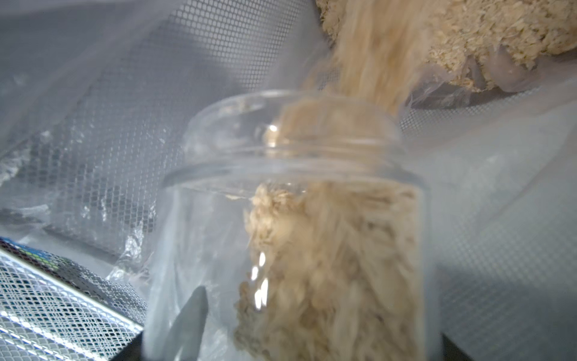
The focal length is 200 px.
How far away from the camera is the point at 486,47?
0.156 metres

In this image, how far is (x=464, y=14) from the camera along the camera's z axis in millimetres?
148

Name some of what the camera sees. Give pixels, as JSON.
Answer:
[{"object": "open jar", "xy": [281, 174]}]

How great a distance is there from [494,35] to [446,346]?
198 millimetres

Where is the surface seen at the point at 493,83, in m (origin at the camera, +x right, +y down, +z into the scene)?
(0.173, -0.076, 0.169)

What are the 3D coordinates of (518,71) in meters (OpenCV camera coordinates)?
(0.177, -0.079, 0.155)

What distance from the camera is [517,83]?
6.32 inches

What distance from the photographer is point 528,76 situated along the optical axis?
153 millimetres

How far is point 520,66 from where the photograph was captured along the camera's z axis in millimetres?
152

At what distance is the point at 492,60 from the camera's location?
159 mm

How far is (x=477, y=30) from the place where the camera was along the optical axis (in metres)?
0.151

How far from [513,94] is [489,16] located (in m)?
0.064

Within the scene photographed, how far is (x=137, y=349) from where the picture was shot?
0.219 feet

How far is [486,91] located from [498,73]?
15mm
